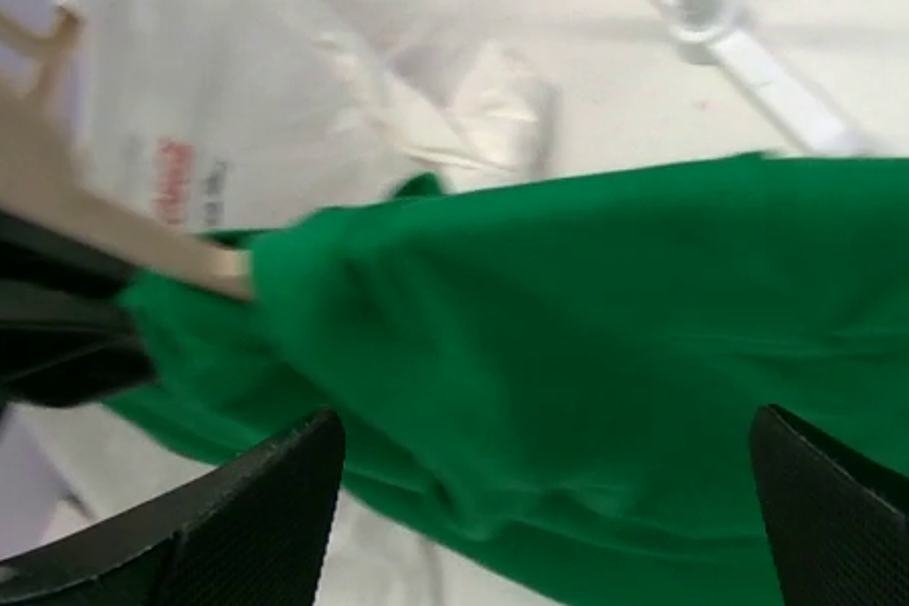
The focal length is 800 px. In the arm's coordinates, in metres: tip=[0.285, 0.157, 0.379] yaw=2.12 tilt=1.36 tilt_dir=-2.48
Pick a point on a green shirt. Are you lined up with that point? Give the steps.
Green shirt: pixel (495, 382)
Spot straight below the gripper: (872, 593)
Error right in the picture ≈ -0.029 m
Error up in the picture ≈ 0.016 m
Picture right, in the arm's axes = (cos(yaw), sin(yaw)) = (cos(2.12), sin(2.12)) = (-0.522, 0.853)
Picture up, in the arm's axes = (-sin(yaw), cos(yaw)) = (-0.853, -0.522)
Move = error right × picture right + error up × picture up = -0.029 × (-0.522, 0.853) + 0.016 × (-0.853, -0.522) = (0.001, -0.033) m
New position = tip + move = (0.285, 0.157) + (0.001, -0.033) = (0.286, 0.124) m
Distance to move = √(0.001² + (-0.033)²) = 0.033 m
Lined up (within 0.02 m)? 0.033 ≥ 0.02, so no
